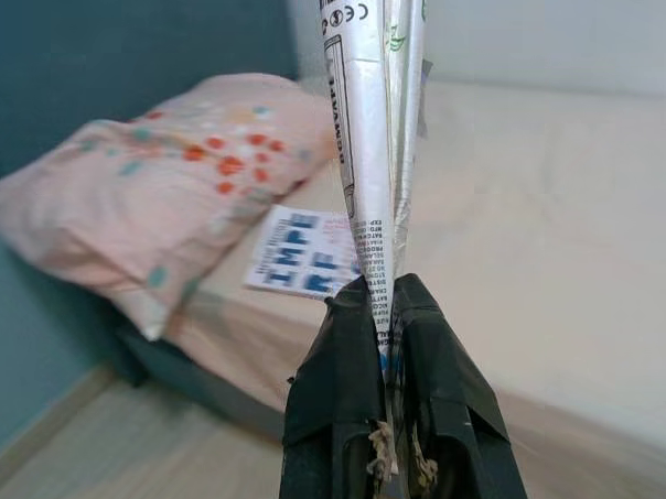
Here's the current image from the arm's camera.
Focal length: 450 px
Please give distance of the point at (326, 190) from the point at (244, 389). Give it in cm.
=> 36.3 centimeters
Is the point at (514, 270) set back farther from the camera than the wrapper seen at (369, 148)? Reply YES or NO.
=> YES
What is the true 3D distance from the wrapper seen at (369, 148) to the point at (81, 143) (cm)?
=> 73.5 centimeters
Need the camera-distance difference: the point at (10, 456) minus the point at (67, 147). Give it in cm.
=> 21.0 centimeters
Say the depth of the point at (326, 190). Give it in cm.
=> 79.8 centimeters
